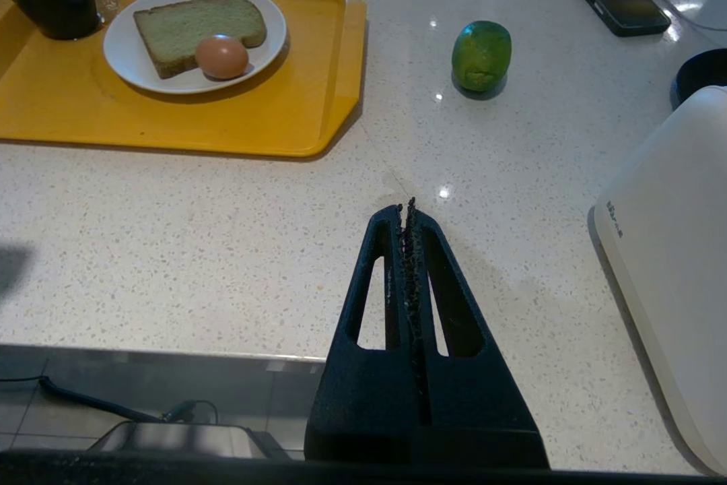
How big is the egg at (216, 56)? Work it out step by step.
Physical span ≈ 5.5 cm
Opposite edges: (195, 56), (248, 56)
Span in the image = 248 − 195 = 53 px
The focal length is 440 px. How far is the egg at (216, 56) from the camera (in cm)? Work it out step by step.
Distance from the camera = focal length × physical span ÷ span in the image = 440 × 5.5 ÷ 53 = 45.7 cm
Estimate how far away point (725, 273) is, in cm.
24.8
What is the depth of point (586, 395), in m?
0.302
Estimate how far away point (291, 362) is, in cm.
32.9
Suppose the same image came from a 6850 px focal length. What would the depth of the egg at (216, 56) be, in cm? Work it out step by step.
Distance from the camera = focal length × physical span ÷ span in the image = 6850 × 5.5 ÷ 53 = 710.8 cm
